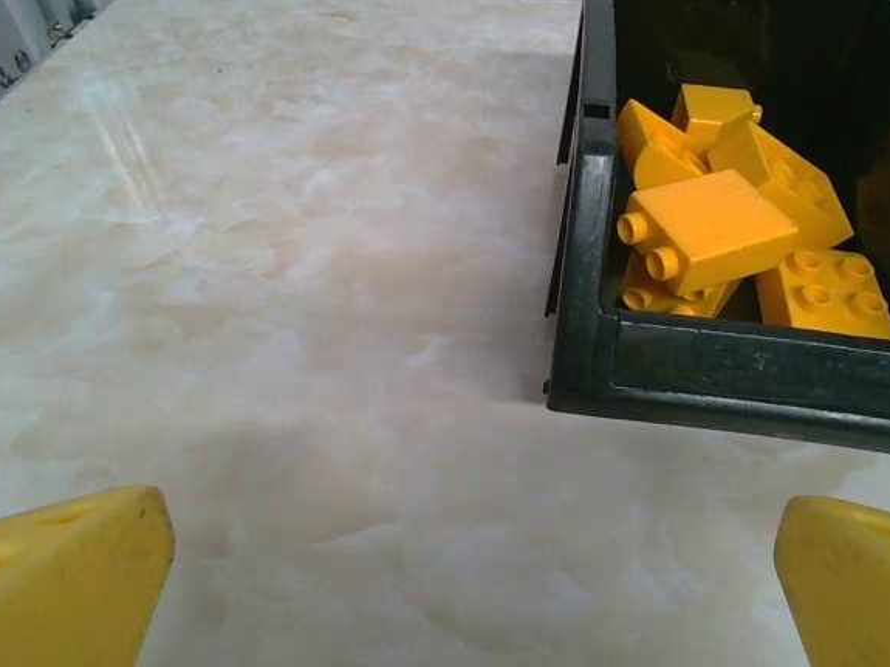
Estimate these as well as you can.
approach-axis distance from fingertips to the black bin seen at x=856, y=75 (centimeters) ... 18.3
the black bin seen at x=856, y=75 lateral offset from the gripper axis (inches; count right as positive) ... 5.9
